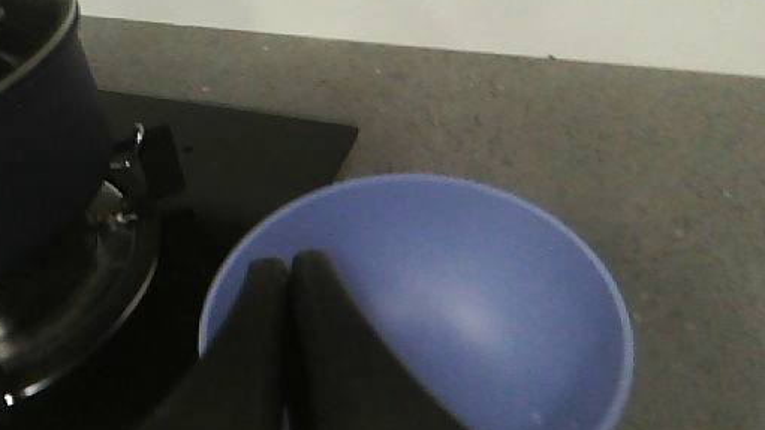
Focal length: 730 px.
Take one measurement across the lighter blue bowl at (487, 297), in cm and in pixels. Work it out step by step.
Real size ≈ 14.5 cm
Opposite edges: (251, 233), (633, 378)
Size in pixels = √((633 - 251)² + (378 - 233)²) = 409 px
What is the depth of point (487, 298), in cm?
31.6
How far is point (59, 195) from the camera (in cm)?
31.1
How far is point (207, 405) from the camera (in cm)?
7.3
